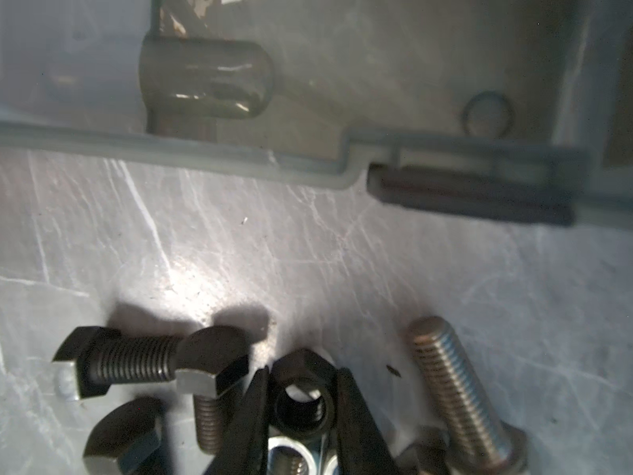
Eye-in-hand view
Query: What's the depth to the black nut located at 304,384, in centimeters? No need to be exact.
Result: 9
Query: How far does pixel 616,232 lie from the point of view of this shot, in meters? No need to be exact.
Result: 0.09
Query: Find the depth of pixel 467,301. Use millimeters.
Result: 97
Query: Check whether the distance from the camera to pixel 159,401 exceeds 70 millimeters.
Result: yes
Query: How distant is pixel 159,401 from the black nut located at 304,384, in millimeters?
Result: 74
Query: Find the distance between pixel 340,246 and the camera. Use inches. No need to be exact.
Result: 4
